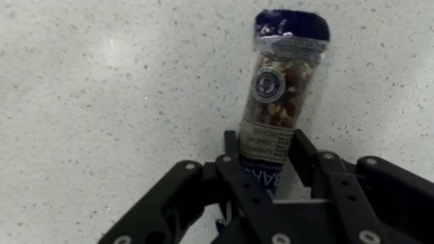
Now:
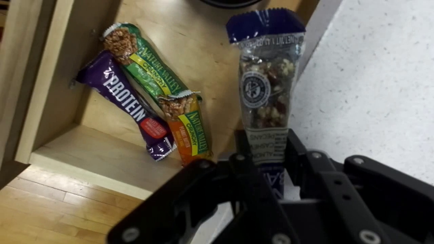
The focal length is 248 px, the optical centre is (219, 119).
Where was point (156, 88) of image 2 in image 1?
out of view
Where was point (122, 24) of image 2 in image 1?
out of view
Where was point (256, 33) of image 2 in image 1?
moved
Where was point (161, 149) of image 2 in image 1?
out of view
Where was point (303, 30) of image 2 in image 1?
moved
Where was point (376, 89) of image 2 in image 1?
out of view
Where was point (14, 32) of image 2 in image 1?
out of view
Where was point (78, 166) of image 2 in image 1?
out of view
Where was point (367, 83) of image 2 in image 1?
out of view
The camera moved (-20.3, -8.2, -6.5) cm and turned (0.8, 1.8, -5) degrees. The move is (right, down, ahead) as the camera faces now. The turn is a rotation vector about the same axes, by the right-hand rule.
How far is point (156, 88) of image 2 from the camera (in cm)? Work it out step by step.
Same point in image 1: out of view, so can't triangulate
Depth by eye ≈ 29.4 cm
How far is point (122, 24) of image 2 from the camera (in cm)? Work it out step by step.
Same point in image 1: out of view, so can't triangulate
Depth by eye ≈ 28.0 cm
